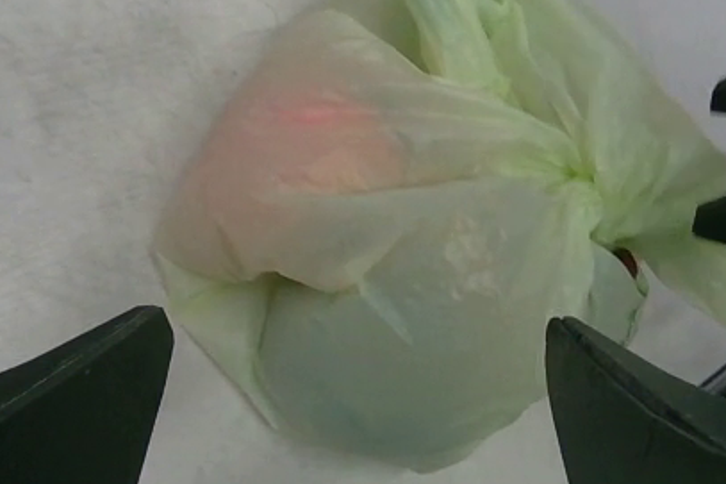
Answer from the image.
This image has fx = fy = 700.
How far should I advance the hand so its fingertips are level with the plastic bag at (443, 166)?
=> About 10 centimetres.
How far do I need to slide sideways to line up with the plastic bag?
=> Right 3 centimetres.
